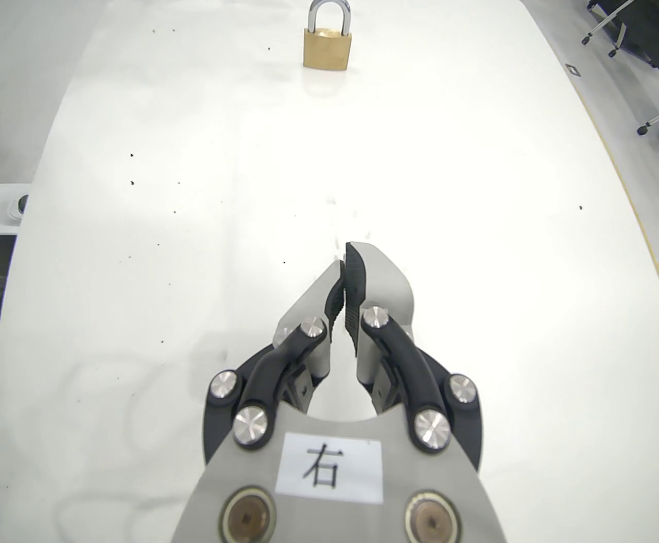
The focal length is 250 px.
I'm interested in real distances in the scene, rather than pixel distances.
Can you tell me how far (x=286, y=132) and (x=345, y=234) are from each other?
0.108 m

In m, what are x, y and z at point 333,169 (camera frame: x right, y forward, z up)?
(0.002, 0.206, 0.074)

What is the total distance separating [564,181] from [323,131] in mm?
249

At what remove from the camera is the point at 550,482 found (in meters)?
0.147

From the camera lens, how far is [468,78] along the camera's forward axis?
273 mm

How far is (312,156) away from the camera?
208 mm

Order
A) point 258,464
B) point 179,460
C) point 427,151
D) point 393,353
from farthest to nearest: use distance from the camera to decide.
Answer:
point 427,151
point 179,460
point 393,353
point 258,464

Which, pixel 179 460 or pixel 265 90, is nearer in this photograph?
pixel 179 460

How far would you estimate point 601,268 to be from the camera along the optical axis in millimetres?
212

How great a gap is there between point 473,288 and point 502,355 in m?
0.051

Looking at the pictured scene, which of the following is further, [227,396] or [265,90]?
[265,90]

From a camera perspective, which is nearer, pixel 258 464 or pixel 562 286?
pixel 258 464

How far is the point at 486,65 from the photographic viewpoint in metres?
0.289

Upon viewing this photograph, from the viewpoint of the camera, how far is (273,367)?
0.234ft

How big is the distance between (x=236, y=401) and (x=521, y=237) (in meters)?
0.244

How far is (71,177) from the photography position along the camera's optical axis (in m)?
0.180

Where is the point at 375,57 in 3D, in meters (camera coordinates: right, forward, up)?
(0.046, 0.262, 0.219)

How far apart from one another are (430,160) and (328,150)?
0.303 ft

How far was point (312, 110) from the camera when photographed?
0.225 meters

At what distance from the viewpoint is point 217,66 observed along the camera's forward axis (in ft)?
0.762

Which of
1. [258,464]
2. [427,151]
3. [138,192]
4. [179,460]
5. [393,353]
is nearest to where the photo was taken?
[258,464]

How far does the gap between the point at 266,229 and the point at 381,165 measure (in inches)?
4.42

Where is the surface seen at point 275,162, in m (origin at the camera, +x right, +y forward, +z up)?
(-0.046, 0.202, 0.079)
